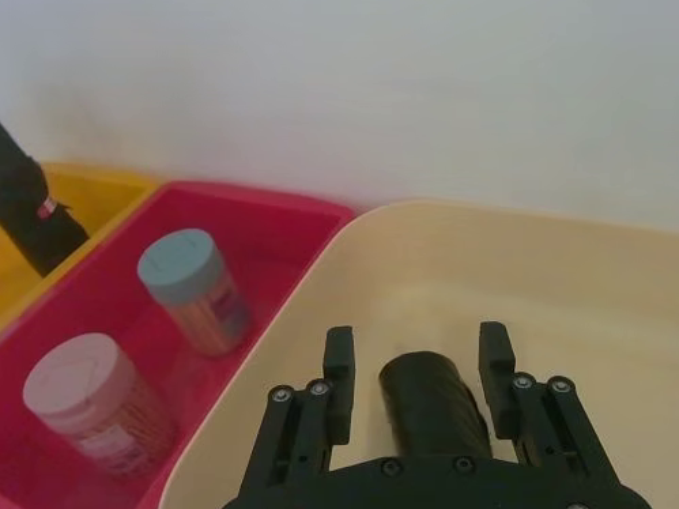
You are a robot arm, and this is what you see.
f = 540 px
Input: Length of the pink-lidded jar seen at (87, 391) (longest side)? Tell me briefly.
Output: About 88mm, I think.
